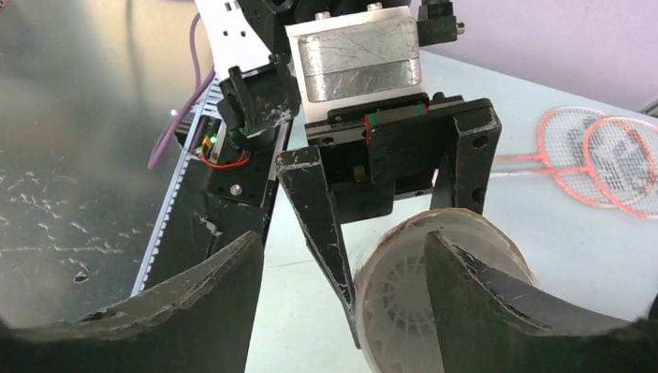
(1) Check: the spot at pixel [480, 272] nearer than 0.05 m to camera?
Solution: no
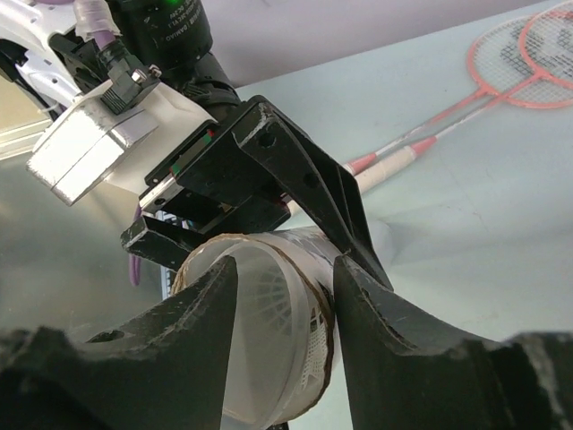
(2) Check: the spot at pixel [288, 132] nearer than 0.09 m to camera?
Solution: no
